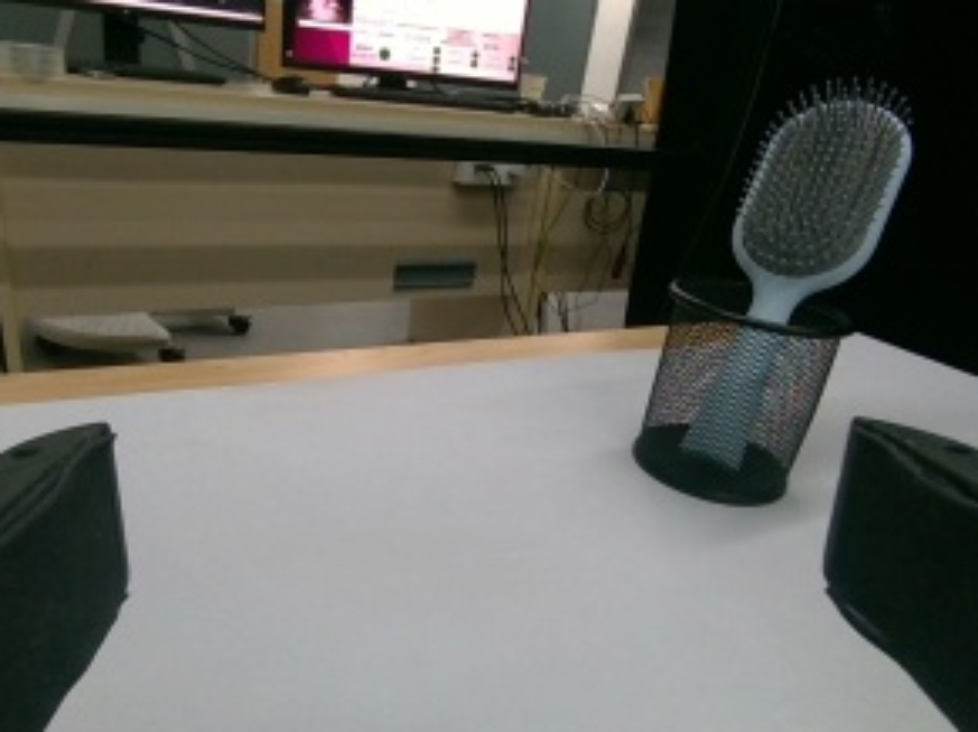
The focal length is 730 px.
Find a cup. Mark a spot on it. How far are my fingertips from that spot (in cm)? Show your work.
Where the fingertips would meet: at (464, 445), depth: about 11.2 cm
Cup: at (744, 367), depth: about 34.5 cm
Ahead = object depth - fingertip depth = 34.5 - 11.2 = 23.3 cm
Right of the fingertips: about 15.6 cm
Down from the fingertips: about -2.3 cm
Total distance = sqrt(ahead^2 + right^2 + down^2) = sqrt(23.3^2 + 15.6^2 + (-2.3)^2) = 28.1 cm
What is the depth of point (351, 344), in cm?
224.1
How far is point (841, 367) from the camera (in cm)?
59.5
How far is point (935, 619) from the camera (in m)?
0.07
